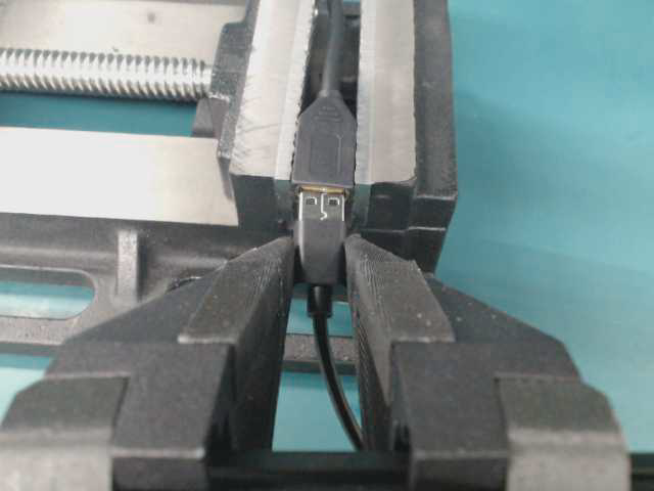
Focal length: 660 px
- Can you tell me whether point (651, 212) or the fixed female connector at (325, 143) is closer to the camera?
- the fixed female connector at (325, 143)
- How far does point (611, 159) lie from the point of view of this shot?
- 11.2 in
- Estimate depth: point (650, 53).
- 12.8 in
- The fixed female connector at (325, 143) to point (611, 159), how far?
- 5.9 in
